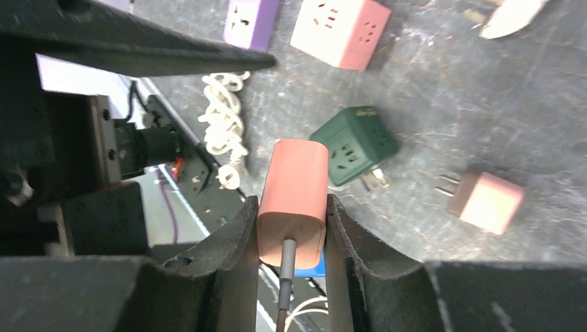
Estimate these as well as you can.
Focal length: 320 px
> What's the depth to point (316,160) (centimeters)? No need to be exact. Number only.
14
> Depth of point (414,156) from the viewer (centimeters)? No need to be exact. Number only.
30
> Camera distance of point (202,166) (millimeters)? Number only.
506
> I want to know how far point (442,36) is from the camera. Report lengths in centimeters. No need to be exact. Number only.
27
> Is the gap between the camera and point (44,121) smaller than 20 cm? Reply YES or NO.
YES
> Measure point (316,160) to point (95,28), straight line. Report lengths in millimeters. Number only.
93
